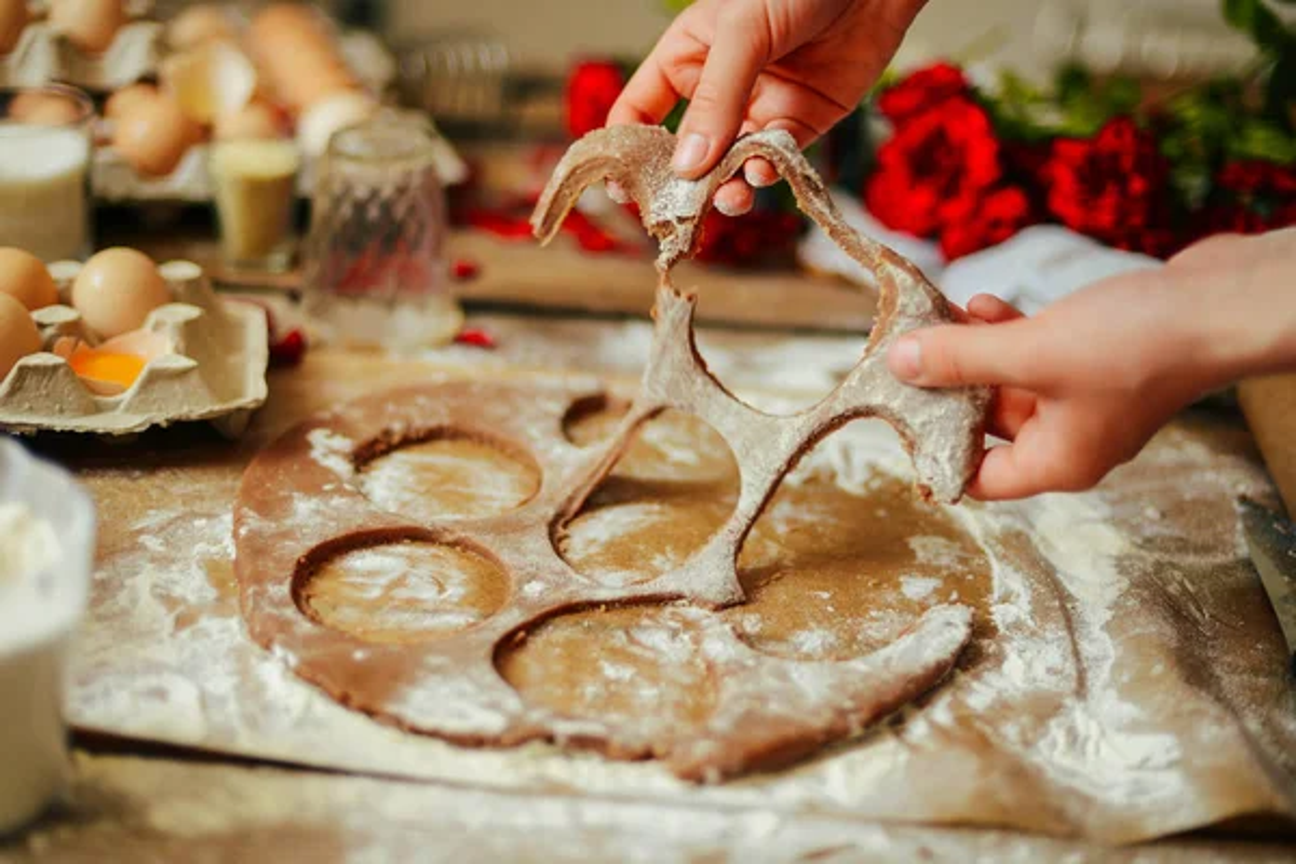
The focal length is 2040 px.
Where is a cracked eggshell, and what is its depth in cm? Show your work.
Position in the image: (210, 81)
Opposite edges: (163, 81), (255, 81)
Apparent size = 255 - 163 = 92 px
Physical size ≈ 4.7 cm
Distance from the camera = focal length * physical size / apparent size = 2040 * 4.7 / 92 = 104.2 cm
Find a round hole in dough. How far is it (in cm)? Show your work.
Position in the image: (402, 590)
Opposite edges: (297, 595), (508, 588)
Apparent size = sqrt((508 - 297)^2 + (595 - 588)^2) = 211 px
Physical size ≈ 8.0 cm
Distance from the camera = focal length * physical size / apparent size = 2040 * 8.0 / 211 = 77.3 cm
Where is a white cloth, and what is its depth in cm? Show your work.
Position in the image: (988, 268)
Opposite edges: (802, 247), (1161, 264)
Apparent size = sqrt((1161 - 802)^2 + (264 - 247)^2) = 359 px
Physical size ≈ 17.2 cm
Distance from the camera = focal length * physical size / apparent size = 2040 * 17.2 / 359 = 97.7 cm
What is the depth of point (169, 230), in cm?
104.4
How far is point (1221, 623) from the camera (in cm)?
80.0
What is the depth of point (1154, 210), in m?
0.99
